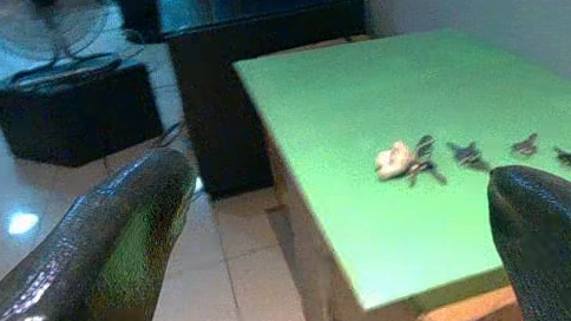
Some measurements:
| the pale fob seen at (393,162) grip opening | 4.4 centimetres |
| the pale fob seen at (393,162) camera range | 52.5 centimetres |
